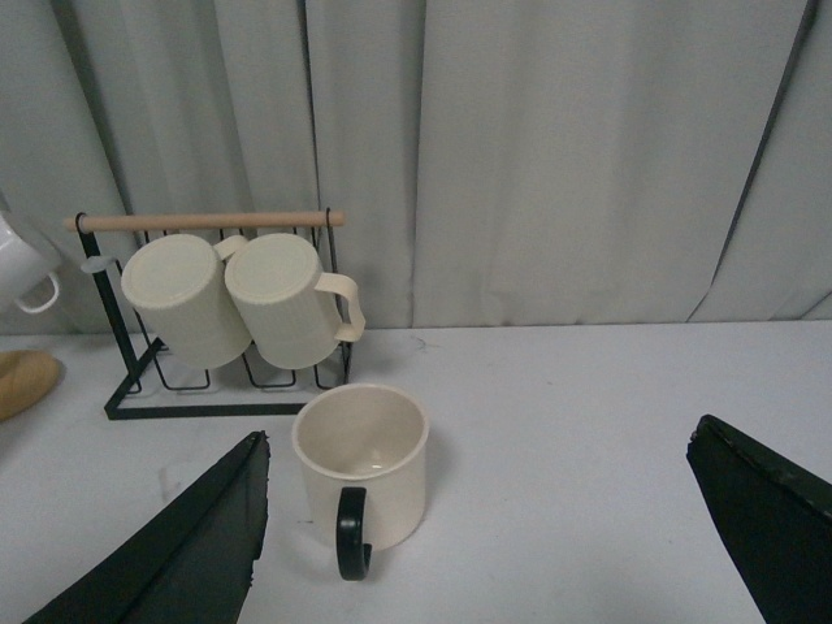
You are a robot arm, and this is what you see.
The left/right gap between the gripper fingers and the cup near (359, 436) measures 2in left.
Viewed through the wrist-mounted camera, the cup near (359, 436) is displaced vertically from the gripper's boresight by 9in down.
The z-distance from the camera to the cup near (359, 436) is 17in.
